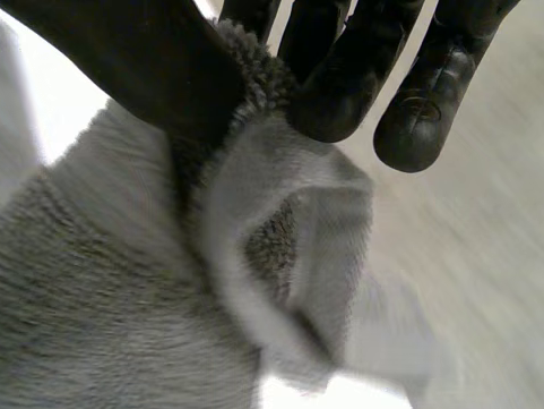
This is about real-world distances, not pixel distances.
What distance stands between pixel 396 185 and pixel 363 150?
7.3 cm

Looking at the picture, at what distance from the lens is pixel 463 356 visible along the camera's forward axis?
1.960ft

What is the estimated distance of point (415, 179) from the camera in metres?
0.633

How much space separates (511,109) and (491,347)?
0.307m

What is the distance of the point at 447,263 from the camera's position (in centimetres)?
61.0

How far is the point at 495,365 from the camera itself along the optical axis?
1.897 feet

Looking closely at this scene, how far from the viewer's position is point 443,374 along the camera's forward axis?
0.609 m

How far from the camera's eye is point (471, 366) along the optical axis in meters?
0.593

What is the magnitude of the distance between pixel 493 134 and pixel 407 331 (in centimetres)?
29.3

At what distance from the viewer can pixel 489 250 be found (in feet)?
1.914

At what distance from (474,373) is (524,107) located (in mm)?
349

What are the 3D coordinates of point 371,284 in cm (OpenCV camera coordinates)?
(14.5, 11.7, 66.2)

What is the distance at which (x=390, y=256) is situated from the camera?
25.55 inches

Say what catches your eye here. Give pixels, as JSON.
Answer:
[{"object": "cloth", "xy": [70, 361]}]

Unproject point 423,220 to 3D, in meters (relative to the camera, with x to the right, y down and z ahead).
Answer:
(0.212, 0.022, 0.627)
